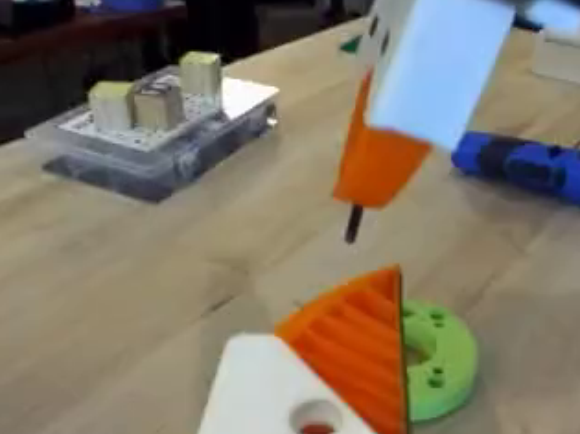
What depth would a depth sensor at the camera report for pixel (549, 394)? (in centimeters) 36.6
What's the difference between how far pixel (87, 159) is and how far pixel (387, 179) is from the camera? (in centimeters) 34.3
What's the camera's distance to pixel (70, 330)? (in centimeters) 43.3
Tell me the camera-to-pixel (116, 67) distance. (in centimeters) 276.5
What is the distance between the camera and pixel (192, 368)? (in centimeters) 39.9
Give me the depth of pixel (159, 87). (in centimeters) 59.9
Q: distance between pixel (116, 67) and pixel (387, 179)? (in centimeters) 267.2
